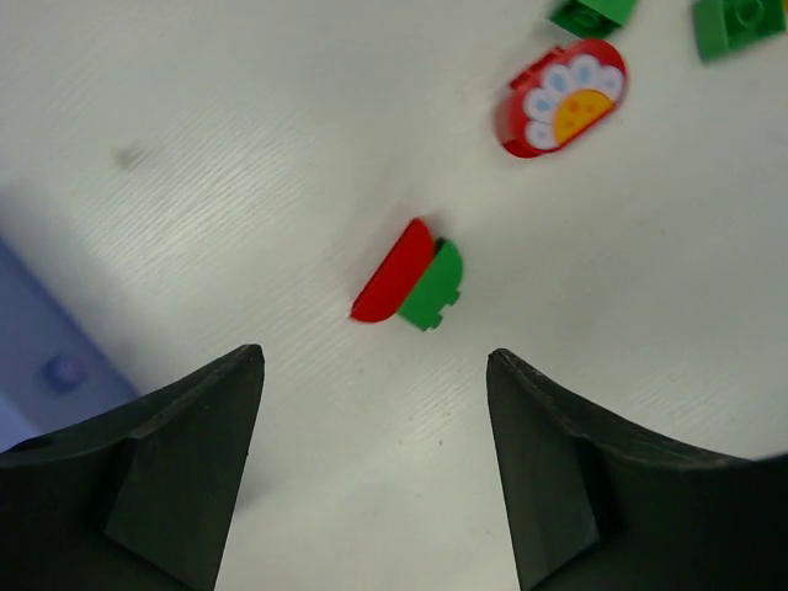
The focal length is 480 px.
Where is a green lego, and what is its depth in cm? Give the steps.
Position in the image: (436, 292)
Endpoints: (415, 326), (459, 251)
Size in the image = √((459 - 415)² + (326 - 251)²) = 87 px
Real size ≈ 4.5 cm
Distance from the camera = focal length × real size / size in the image = 480 × 4.5 / 87 = 24.8 cm
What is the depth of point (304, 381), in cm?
29.1
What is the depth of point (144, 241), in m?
0.271
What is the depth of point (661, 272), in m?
0.283
